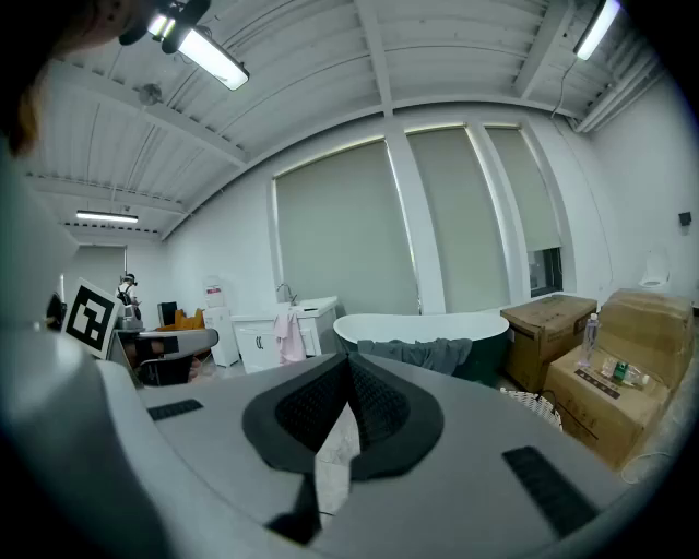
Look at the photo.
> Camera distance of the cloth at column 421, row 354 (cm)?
74.8
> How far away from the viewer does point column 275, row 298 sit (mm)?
1779
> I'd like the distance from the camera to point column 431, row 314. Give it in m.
1.336
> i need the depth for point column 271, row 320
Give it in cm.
122.5
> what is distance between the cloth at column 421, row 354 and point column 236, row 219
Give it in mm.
2563
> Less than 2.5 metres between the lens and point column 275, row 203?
Yes
